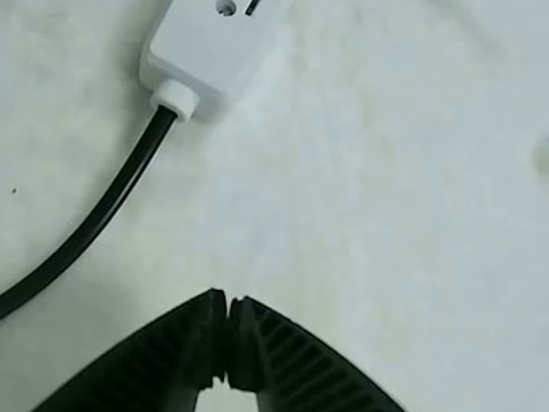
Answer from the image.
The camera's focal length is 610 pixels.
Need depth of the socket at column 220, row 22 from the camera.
Around 16.2 cm.
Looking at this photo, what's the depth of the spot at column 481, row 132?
Around 20.3 cm.
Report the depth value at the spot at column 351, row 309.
Around 17.2 cm.
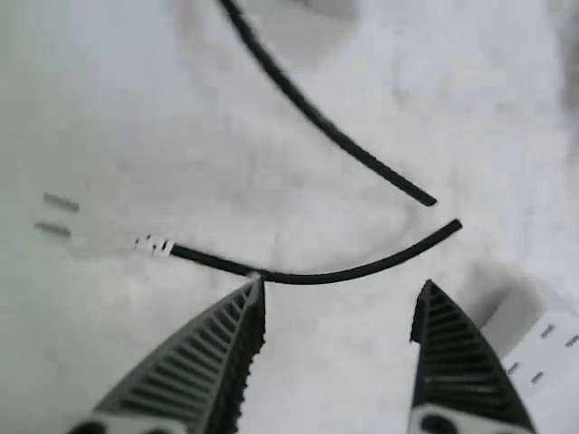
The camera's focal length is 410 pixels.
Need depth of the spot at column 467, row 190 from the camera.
Around 16.4 cm.
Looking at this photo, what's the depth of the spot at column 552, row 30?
Around 13.9 cm.
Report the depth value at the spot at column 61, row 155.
Around 16.2 cm.
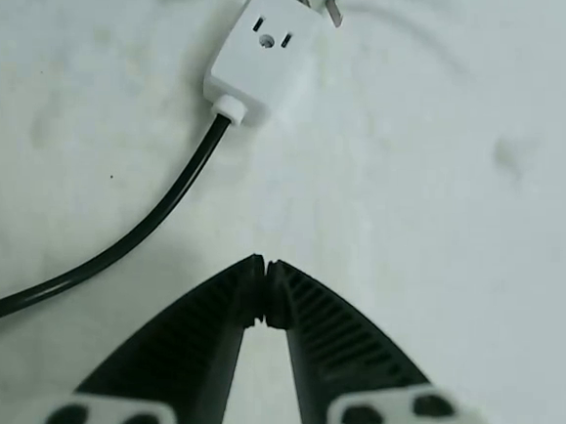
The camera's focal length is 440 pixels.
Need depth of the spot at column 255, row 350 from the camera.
Around 15.3 cm.
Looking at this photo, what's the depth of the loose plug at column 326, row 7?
Around 18.8 cm.
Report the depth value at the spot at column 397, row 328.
Around 16.8 cm.
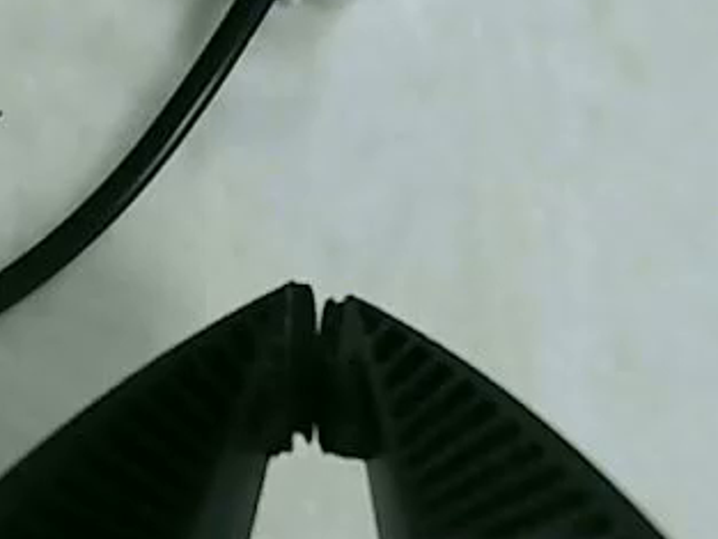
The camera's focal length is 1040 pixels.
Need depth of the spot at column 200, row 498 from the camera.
Around 9.6 cm.
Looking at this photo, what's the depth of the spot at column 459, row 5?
Around 17.9 cm.
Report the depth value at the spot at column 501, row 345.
Around 17.0 cm.
